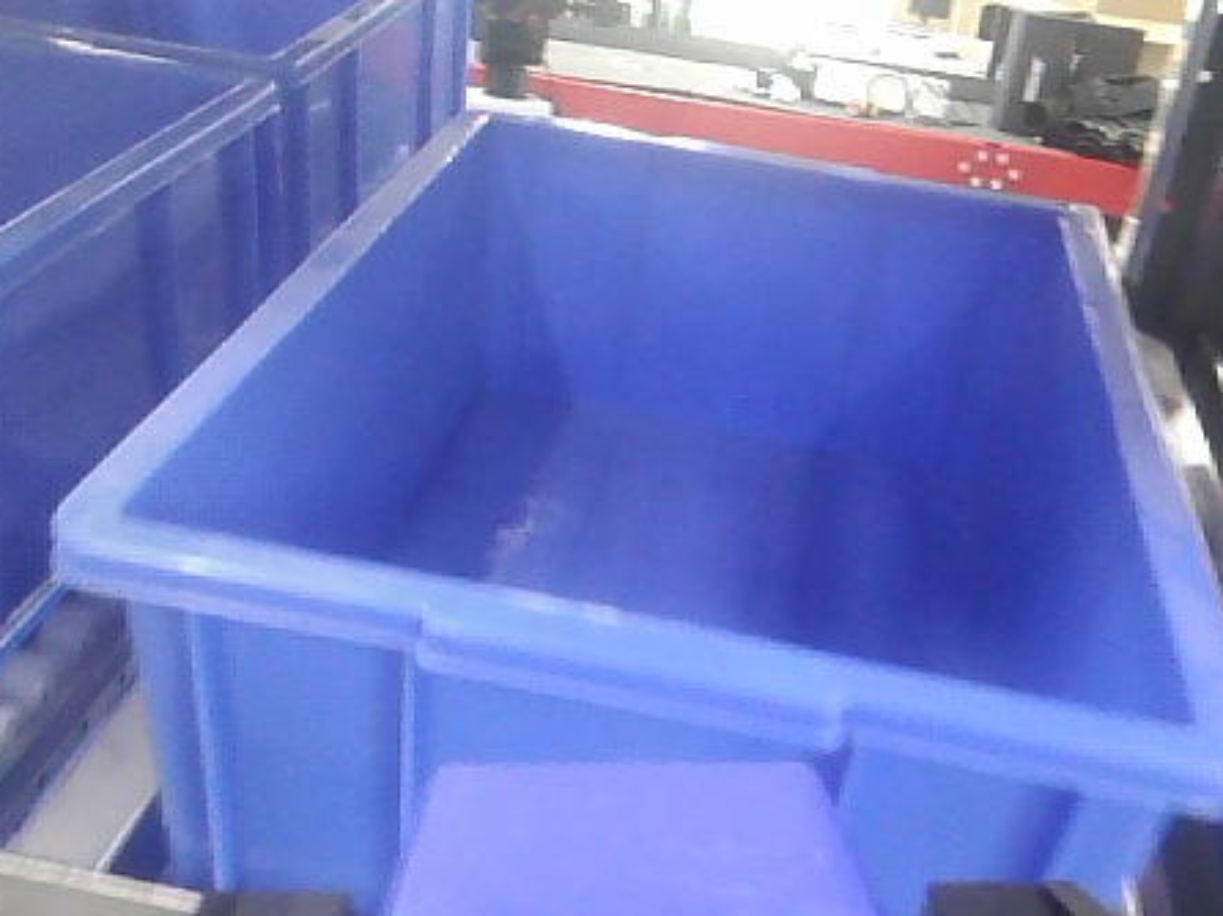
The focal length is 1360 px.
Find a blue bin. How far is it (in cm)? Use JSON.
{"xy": [634, 448], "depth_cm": 80.3}
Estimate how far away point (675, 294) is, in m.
0.783
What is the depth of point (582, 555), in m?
0.703
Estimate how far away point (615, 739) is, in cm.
39.1
